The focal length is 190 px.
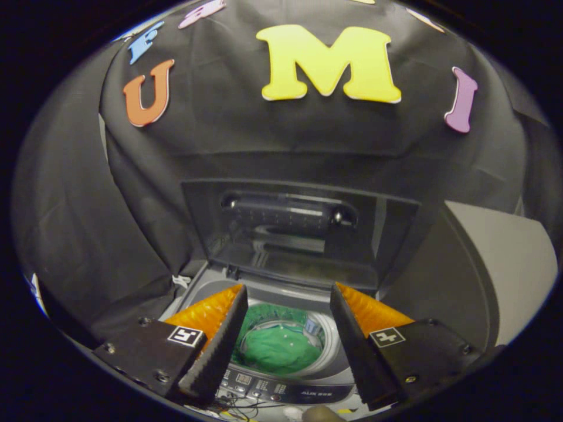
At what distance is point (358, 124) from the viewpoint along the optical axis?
410 mm

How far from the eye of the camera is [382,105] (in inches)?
14.03

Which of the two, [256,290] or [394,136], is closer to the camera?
[256,290]

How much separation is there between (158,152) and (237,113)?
0.362 m

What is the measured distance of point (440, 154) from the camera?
1.271ft

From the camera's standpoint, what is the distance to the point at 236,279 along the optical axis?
31.8cm

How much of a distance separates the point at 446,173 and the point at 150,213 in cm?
121.8

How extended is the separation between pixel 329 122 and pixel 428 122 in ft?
0.970

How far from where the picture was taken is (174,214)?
756 mm

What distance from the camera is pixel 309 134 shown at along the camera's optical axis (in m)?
0.458

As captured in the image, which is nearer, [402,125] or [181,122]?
[402,125]

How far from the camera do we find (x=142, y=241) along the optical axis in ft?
2.418

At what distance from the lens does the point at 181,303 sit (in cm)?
26.5

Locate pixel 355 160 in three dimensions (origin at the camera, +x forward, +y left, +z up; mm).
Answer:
(477, -201, 160)

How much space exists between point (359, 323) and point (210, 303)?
0.314 feet

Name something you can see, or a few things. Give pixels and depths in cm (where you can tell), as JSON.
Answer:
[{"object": "round drum", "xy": [331, 345]}, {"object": "top-loading washing machine", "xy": [205, 287], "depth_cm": 31.0}, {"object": "black cloth wall", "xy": [148, 205], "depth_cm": 73.1}, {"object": "control panel", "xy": [282, 388]}, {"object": "dark handle bar", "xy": [288, 214]}, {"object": "green clothes", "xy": [276, 349]}]

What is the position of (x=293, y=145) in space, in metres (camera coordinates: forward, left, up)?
(0.486, -0.031, 0.206)

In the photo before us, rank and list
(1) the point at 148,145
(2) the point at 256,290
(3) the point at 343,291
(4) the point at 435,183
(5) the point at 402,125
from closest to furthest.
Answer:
(3) the point at 343,291 → (2) the point at 256,290 → (5) the point at 402,125 → (4) the point at 435,183 → (1) the point at 148,145
